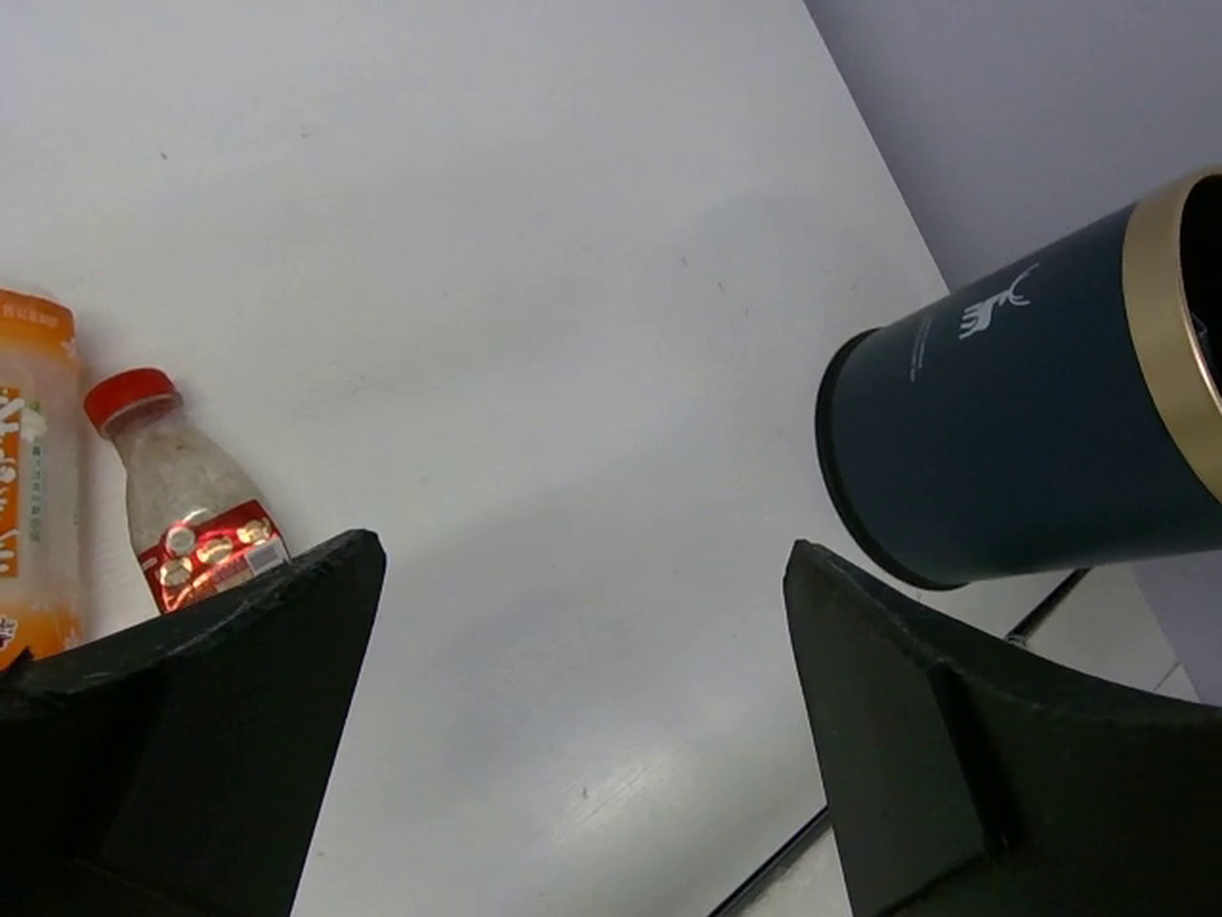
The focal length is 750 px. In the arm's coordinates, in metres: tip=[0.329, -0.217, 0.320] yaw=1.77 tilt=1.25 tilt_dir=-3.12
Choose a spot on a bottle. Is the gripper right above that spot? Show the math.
Bottle: at (201, 530)
Where the gripper would land: (350, 652)
Gap right in the picture ≈ -0.079 m
Gap up in the picture ≈ 0.049 m
Picture right, in the arm's axes = (cos(yaw), sin(yaw)) = (cos(1.77), sin(1.77)) = (-0.198, 0.980)
Picture up, in the arm's axes = (-sin(yaw), cos(yaw)) = (-0.980, -0.198)
Move = gap right × picture right + gap up × picture up = -0.079 × (-0.198, 0.980) + 0.049 × (-0.980, -0.198) = (-0.032, -0.087) m
New position = tip + move = (0.329, -0.217) + (-0.032, -0.087) = (0.297, -0.304) m
Length of the move = √((-0.032)² + (-0.087)²) = 0.093 m
Lined up (within 0.02 m)? 0.093 ≥ 0.02, so no
